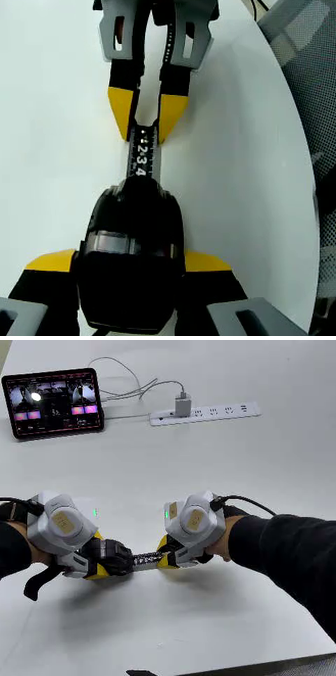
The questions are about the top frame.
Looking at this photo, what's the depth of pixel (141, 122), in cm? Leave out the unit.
20.3

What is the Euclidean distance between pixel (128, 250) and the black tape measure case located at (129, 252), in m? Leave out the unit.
0.001

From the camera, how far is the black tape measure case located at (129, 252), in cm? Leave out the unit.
7.5

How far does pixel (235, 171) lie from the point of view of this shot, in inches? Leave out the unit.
8.0

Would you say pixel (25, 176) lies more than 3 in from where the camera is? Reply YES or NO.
YES

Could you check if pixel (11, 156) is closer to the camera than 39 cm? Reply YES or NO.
YES

